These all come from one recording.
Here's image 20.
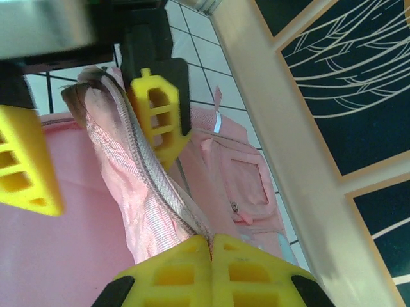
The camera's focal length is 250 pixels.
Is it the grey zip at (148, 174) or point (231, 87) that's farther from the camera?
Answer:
Point (231, 87).
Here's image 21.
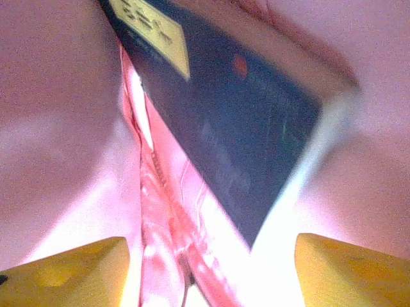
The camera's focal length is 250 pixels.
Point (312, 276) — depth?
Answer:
8.0 cm.
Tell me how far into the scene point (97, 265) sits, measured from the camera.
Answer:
7.2 cm.
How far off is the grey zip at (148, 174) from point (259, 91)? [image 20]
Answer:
54.8 cm.
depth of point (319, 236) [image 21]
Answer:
8.3 cm.
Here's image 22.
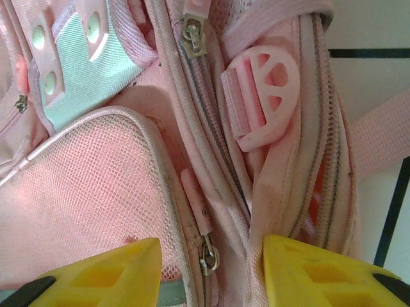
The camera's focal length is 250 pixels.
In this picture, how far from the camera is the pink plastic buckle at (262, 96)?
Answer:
9.1 cm.
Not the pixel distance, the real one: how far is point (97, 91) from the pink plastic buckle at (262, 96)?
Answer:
9.5 cm.
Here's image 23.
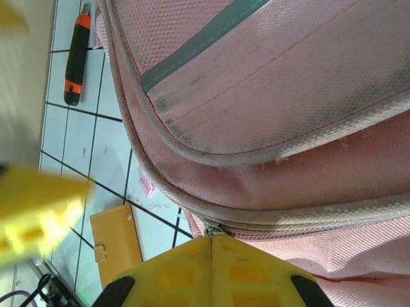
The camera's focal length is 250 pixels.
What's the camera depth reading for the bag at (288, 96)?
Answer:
9.4 cm.
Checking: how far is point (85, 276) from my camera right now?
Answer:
40.0 cm.
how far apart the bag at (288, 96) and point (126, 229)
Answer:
27.3 cm.
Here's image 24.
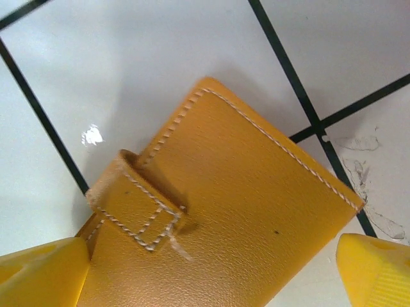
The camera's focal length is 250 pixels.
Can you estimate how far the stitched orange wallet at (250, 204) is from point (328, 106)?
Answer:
5.4 cm.
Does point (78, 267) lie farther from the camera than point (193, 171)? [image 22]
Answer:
No.
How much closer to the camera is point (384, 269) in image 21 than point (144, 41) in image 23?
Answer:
4.6 cm.
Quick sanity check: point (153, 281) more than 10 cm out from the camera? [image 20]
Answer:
No.
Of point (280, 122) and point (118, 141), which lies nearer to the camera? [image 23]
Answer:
Point (280, 122).
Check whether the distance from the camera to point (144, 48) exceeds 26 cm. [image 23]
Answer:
No.
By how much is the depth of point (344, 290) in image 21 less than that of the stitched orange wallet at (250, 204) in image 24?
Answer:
2.7 cm.
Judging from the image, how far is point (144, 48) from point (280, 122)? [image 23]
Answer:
6.9 cm.
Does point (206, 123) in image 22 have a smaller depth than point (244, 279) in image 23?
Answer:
No.
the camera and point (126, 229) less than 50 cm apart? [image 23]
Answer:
Yes.
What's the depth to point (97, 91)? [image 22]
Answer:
14.0 cm.
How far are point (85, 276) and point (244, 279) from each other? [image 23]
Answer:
42.4 cm.
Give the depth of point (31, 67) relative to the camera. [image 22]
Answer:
17.8 cm.
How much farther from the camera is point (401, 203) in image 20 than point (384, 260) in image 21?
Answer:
33.8 cm.
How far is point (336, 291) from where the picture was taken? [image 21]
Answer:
6.5 cm.
